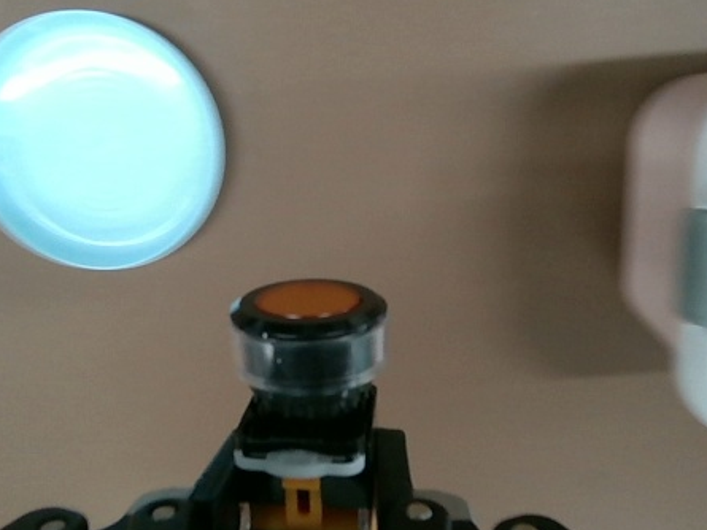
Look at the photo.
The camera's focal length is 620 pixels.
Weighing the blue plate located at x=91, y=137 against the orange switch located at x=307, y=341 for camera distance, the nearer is the orange switch.
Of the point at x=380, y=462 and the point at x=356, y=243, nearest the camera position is the point at x=380, y=462.
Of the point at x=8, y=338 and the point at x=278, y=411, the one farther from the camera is the point at x=8, y=338.
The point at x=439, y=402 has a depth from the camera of 52.8cm.
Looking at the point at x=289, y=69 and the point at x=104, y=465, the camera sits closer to the point at x=289, y=69.
